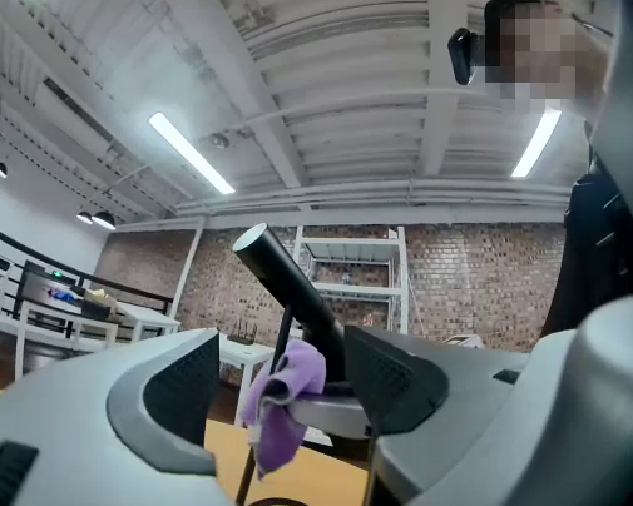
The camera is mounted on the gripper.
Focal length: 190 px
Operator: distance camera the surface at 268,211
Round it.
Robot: About 9 feet from the camera.
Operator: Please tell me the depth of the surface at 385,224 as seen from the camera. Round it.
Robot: I'd say 8 feet.
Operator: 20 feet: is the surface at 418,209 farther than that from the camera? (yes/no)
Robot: No.
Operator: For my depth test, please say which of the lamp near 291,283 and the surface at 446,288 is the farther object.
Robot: That would be the surface at 446,288.
